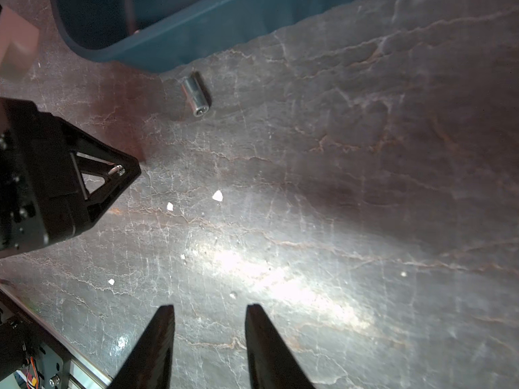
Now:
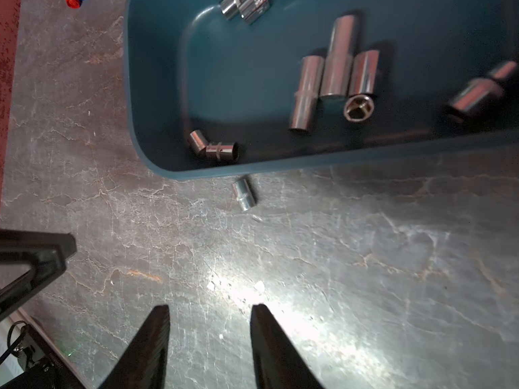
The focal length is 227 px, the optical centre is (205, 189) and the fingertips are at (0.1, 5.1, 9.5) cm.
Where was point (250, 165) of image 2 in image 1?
[176, 15]
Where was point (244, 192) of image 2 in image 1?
[195, 90]
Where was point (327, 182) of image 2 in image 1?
[281, 66]
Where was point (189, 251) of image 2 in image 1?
[145, 175]
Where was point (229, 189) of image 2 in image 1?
[181, 97]
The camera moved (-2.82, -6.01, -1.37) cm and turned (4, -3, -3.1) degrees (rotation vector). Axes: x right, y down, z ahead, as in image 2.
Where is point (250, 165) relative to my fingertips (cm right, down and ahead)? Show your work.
Same point in image 1: (176, 15)
Lens distortion: small
Without the rotation = (176, 15) rotated by (-4, 3, 3.1) degrees = (198, 39)
Disparity in y = 39 − 165 = -126 px
Pixels from centre = 39 − 189 = -150 px
Depth = (focal length × move down − pixels from centre × move ahead) ÷ disparity = (227 × (-6.01) − (-150) × (-1.37)) ÷ (-126) = (-1364.27 − 205.5) ÷ (-126) = -1569.77 ÷ (-126) = 12.5 cm
Right of the camera = (x − centre x) × depth ÷ focal length = (250 − 205) × 12.5 ÷ 227 = 2.5 cm
Down from the camera = (y − centre y) × depth ÷ focal length = (165 − 189) × 12.5 ÷ 227 = -1.3 cm
Offset = (right, down, depth) − fingertips = (2.5, -1.3, 12.5) − (0.1, 5.1, 9.5) = (2.4, -6.4, 3.0) cm
Would the fingertips close on that exact spot? no
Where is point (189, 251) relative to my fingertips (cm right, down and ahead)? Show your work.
Same point in image 1: (145, 175)
Lens distortion: small, but non-square pixels can throw off triangulation
Estimated depth ≈ 23.2 cm
Right of the camera ≈ -1.7 cm
Down from the camera ≈ 5.9 cm
Offset = (right, down, depth) − fingertips = (-1.7, 5.9, 23.2) − (0.1, 5.1, 9.5) = (-1.8, 0.8, 13.7) cm
Would the fingertips close on that exact spot? no
